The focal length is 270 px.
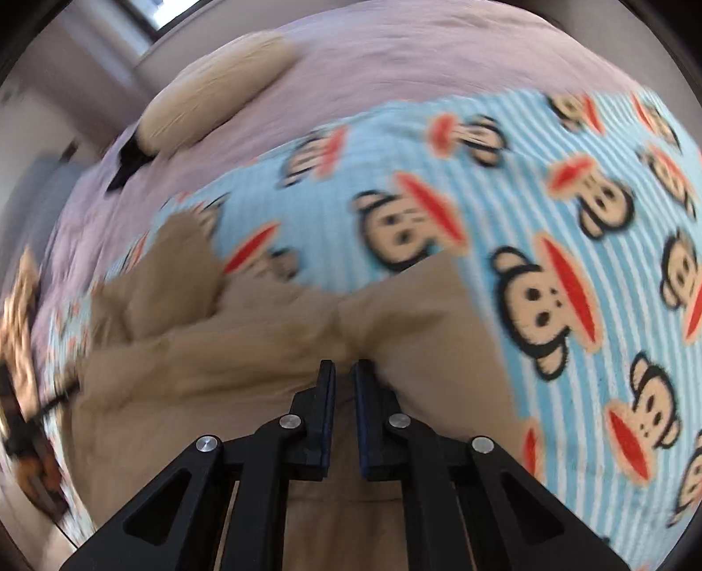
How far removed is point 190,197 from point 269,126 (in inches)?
5.52

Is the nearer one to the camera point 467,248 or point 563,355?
point 563,355

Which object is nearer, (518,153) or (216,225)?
(518,153)

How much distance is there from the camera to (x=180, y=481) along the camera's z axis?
0.048 meters

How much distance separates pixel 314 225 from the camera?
21.1 centimetres

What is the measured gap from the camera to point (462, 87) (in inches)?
9.00

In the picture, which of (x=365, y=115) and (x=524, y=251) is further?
(x=365, y=115)

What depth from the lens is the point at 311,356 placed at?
123mm

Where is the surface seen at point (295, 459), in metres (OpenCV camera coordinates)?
(-0.015, 0.048, 0.063)

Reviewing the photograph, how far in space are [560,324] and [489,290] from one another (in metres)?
0.050

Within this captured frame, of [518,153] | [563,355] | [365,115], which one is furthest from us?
[365,115]

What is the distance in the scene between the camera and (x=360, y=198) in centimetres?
20.6

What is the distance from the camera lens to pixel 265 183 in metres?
0.256

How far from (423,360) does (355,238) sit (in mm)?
111

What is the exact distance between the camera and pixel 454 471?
0.060 m

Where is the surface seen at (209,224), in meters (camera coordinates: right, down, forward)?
(-0.152, -0.068, 0.260)

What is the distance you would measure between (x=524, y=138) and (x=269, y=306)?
0.247 meters

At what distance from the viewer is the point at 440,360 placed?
0.105 meters

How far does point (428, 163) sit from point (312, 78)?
11.42 inches

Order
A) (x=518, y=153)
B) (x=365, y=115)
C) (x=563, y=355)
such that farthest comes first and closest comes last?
(x=365, y=115)
(x=518, y=153)
(x=563, y=355)

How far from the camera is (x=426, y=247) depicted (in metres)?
0.172

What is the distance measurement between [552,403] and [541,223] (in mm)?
118

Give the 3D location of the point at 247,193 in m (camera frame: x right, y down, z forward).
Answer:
(-0.108, -0.098, 0.259)
